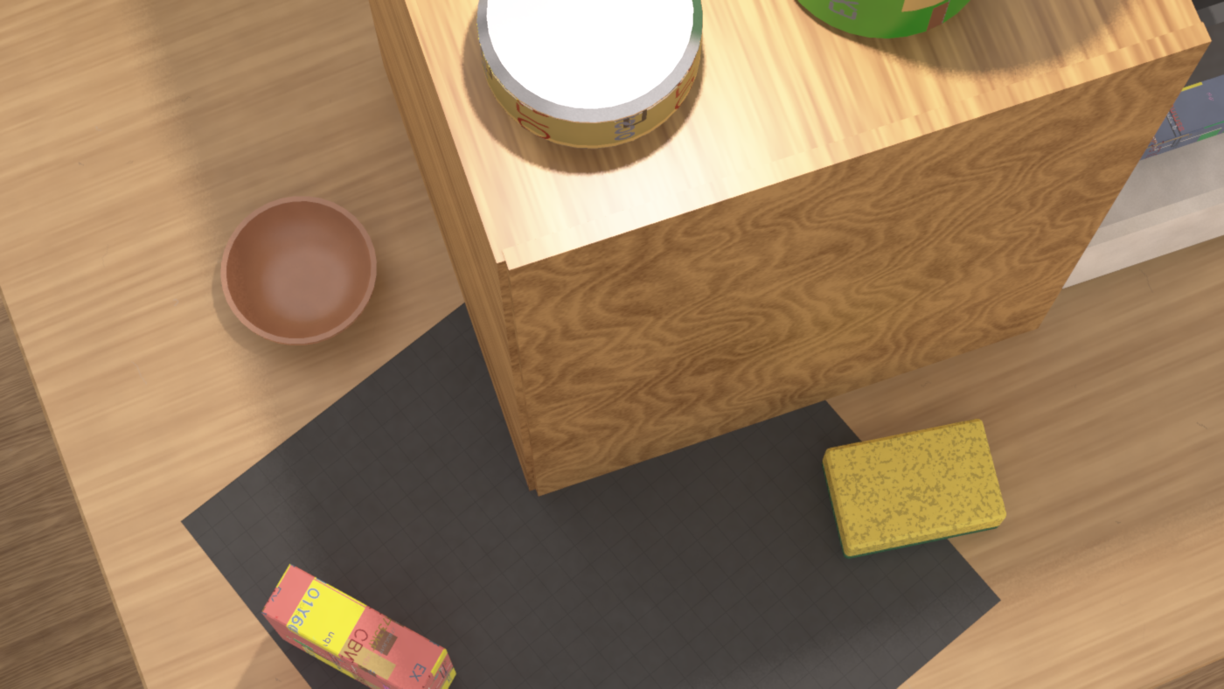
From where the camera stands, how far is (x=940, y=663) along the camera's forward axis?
1223 mm

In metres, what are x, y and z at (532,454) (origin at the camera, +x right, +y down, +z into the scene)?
(-0.040, 0.055, 1.168)

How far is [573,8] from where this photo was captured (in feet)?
2.868

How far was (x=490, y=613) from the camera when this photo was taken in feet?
4.036

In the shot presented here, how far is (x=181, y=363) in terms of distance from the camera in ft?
4.164

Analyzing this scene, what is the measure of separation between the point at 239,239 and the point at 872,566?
15.07 inches

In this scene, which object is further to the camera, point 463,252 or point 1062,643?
point 1062,643

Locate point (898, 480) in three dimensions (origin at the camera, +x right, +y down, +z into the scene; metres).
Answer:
(0.150, 0.071, 1.224)

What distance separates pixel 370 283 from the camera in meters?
1.254

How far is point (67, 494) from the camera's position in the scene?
202.9cm

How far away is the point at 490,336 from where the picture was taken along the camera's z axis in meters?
1.113

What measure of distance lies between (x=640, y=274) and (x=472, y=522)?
13.31 inches

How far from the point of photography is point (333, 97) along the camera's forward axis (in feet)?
4.310

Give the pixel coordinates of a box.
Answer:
(354, 636)

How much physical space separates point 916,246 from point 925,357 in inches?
8.56

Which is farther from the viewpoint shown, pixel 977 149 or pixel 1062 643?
pixel 1062 643

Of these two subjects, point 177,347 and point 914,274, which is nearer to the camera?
point 914,274

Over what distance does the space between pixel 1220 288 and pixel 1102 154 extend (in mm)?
309
